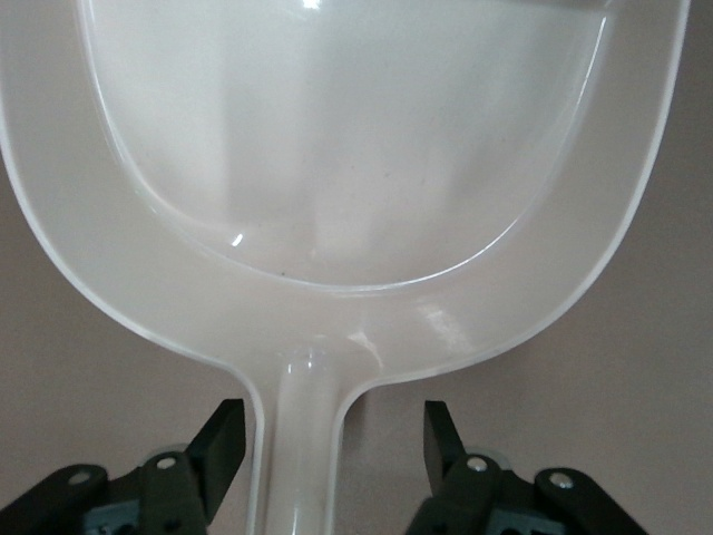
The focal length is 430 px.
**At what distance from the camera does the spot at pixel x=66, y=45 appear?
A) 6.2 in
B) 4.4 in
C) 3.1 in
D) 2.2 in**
A) 6.2 in

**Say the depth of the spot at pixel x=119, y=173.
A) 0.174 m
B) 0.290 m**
A) 0.174 m

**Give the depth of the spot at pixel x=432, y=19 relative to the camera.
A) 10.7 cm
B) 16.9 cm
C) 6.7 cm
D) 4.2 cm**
B) 16.9 cm

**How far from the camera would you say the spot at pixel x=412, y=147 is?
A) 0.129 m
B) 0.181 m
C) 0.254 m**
B) 0.181 m

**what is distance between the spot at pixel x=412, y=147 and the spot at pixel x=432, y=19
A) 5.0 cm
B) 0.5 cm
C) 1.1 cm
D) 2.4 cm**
A) 5.0 cm

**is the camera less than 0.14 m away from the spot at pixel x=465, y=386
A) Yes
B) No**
B) No

